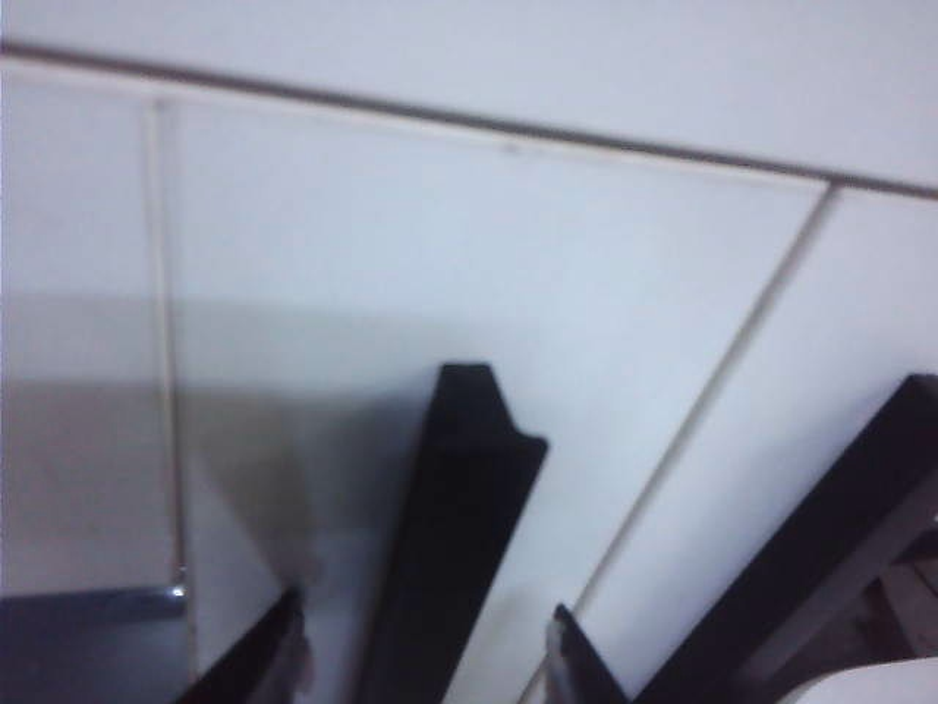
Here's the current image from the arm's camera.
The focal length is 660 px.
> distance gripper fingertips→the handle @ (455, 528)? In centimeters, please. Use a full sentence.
The gap between the jaw tips and the handle @ (455, 528) is about 2.3 cm.
